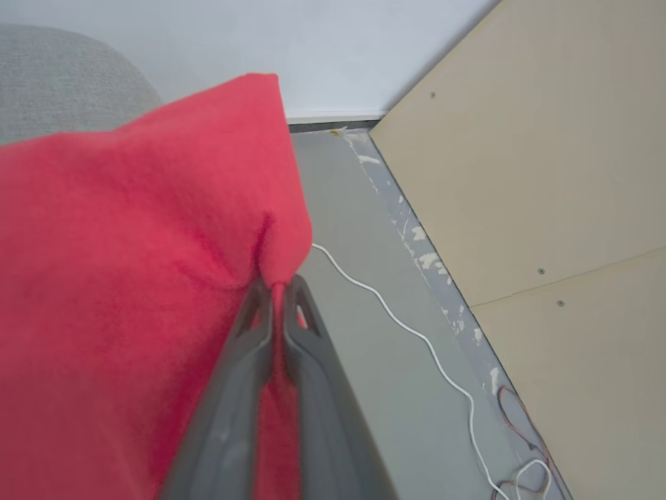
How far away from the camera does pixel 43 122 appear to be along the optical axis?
9.07 inches

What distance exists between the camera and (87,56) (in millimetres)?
289

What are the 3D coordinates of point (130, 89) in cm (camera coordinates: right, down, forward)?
(-18.5, -14.8, 30.1)

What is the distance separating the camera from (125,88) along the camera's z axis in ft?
0.981

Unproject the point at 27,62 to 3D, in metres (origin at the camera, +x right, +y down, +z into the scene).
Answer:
(-0.241, -0.150, 0.246)

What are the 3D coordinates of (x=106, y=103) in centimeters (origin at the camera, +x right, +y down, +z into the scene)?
(-19.1, -12.5, 27.5)

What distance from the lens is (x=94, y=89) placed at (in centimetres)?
27.5

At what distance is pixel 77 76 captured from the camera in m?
0.269

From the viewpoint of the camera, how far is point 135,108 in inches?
11.56

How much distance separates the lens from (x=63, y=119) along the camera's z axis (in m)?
0.242

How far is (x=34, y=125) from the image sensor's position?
0.737 ft

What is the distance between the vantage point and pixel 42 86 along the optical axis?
0.800 ft
